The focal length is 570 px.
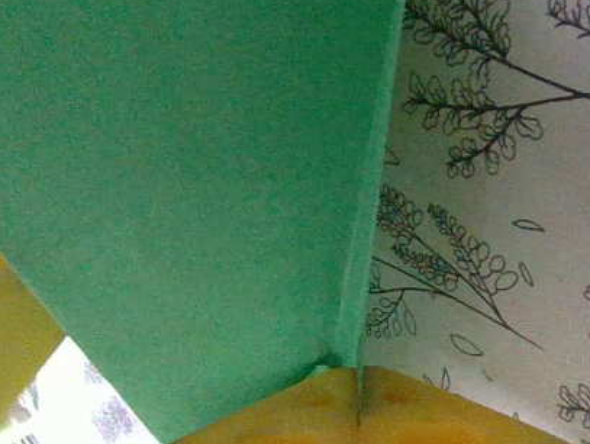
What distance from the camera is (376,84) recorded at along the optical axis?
79 millimetres

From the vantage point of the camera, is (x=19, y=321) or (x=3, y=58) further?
(x=19, y=321)

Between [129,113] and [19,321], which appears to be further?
[19,321]

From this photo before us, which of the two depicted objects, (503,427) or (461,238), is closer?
(503,427)

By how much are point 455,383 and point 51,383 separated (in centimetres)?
32.9

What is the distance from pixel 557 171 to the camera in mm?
76

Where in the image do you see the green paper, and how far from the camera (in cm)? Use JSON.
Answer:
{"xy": [173, 137], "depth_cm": 8.0}

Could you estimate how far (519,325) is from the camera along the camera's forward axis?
0.291 ft

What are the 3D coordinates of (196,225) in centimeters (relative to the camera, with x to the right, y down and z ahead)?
(-1.5, 0.0, 8.7)

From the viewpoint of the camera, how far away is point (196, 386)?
10.6cm

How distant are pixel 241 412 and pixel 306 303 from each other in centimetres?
2.4

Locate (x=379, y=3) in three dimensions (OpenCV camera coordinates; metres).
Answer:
(0.011, -0.030, 0.074)

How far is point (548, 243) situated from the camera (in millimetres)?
80

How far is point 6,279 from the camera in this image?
0.380ft

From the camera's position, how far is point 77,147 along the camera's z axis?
80 mm

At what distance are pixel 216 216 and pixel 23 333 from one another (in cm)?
5.6

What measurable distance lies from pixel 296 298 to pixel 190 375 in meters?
0.025

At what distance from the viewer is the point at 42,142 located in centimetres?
7.9
